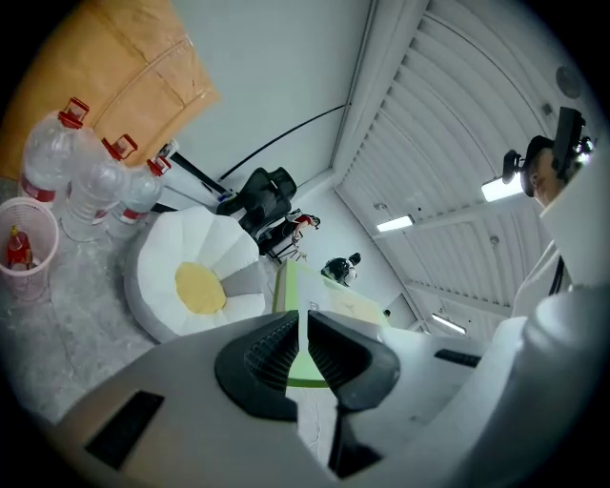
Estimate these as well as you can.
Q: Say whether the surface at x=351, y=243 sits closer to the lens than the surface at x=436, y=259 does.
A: No.
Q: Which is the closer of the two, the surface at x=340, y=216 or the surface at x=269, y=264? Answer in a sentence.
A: Comparing how far the surface at x=340, y=216 and the surface at x=269, y=264 are from the camera, the nearer is the surface at x=269, y=264.
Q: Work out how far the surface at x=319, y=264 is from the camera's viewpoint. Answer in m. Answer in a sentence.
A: Measured from the camera, the surface at x=319, y=264 is 3.72 metres away.
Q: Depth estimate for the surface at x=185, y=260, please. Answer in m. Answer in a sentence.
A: From the lens, the surface at x=185, y=260 is about 0.66 metres away.
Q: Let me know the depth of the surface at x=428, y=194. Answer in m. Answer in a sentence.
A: The distance between the lens and the surface at x=428, y=194 is 1.69 metres.
